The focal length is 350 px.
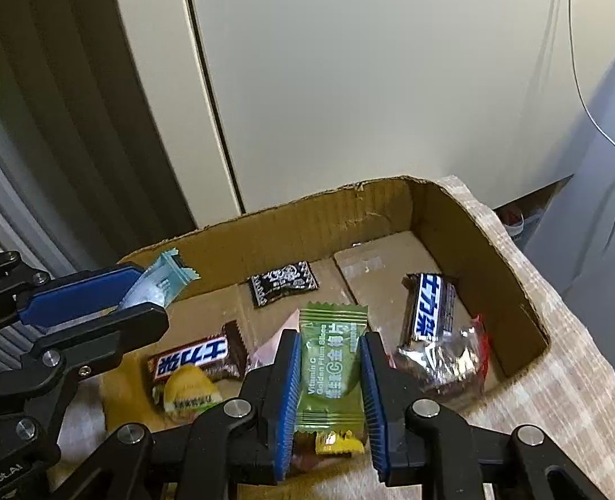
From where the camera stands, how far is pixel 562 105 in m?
0.36

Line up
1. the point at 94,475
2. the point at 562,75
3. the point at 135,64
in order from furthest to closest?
the point at 562,75, the point at 135,64, the point at 94,475

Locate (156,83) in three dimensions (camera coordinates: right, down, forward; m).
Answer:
(-0.093, -0.100, 0.181)

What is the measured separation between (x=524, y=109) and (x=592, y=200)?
1.138 ft

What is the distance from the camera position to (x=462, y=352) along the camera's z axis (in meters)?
0.18

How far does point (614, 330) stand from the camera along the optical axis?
0.51m

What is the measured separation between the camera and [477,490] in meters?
0.05

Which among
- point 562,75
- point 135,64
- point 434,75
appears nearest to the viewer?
point 135,64

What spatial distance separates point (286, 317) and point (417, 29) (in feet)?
0.81

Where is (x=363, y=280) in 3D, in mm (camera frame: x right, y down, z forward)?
(43, 23, 267)

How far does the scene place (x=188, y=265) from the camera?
0.817 feet

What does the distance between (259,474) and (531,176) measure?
1.863 ft

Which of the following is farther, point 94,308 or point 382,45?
point 382,45

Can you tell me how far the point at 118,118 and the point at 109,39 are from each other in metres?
0.09

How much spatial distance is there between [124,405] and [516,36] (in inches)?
17.85

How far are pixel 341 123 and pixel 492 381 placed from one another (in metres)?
0.23

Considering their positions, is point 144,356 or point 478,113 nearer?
point 144,356

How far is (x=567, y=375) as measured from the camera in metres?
0.20

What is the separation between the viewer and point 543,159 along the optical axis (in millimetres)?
444

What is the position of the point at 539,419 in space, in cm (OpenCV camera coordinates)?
(16.4, 12.2, 18.6)

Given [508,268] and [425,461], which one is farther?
[508,268]

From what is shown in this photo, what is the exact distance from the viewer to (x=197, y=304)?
266 millimetres

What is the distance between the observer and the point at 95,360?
0.10m
